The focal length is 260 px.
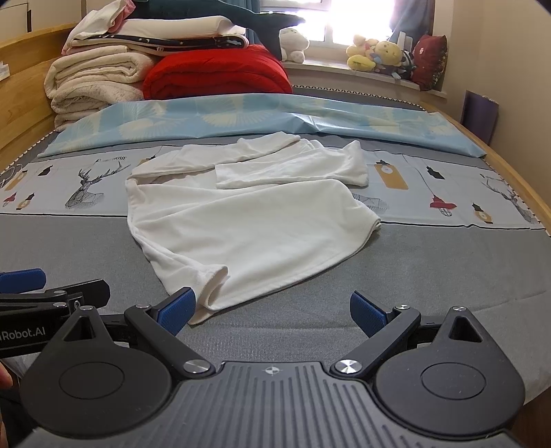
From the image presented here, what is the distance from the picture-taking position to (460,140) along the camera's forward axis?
2.525ft

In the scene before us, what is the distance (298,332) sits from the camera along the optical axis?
0.29 metres

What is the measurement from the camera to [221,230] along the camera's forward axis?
391mm

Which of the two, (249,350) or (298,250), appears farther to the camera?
(298,250)

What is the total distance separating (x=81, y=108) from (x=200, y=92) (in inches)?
22.61

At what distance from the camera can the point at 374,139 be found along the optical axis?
0.74m

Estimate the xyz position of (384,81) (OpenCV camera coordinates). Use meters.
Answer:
(0.627, -0.856, 1.175)

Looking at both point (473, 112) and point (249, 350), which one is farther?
point (473, 112)

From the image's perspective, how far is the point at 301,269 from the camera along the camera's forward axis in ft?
1.16

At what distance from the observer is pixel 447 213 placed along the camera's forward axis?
471mm

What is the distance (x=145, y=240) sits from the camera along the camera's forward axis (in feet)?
1.21

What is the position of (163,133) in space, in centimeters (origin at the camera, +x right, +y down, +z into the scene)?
(-34.5, -31.4, 71.5)

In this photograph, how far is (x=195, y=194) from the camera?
0.47 metres

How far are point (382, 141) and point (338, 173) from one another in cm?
35.9

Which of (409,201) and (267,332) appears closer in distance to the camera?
(267,332)

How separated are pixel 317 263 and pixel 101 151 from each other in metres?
0.76

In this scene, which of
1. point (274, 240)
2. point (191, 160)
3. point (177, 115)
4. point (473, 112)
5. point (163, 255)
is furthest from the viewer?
point (473, 112)

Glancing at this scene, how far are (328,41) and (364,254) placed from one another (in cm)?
215.1

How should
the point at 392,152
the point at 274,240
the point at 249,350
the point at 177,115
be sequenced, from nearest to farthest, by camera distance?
the point at 249,350 < the point at 274,240 < the point at 392,152 < the point at 177,115

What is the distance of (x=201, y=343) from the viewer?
270 mm

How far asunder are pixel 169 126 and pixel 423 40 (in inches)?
61.14

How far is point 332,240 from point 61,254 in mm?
487

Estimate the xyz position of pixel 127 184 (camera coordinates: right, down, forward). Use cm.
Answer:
(-30.9, -10.4, 47.8)
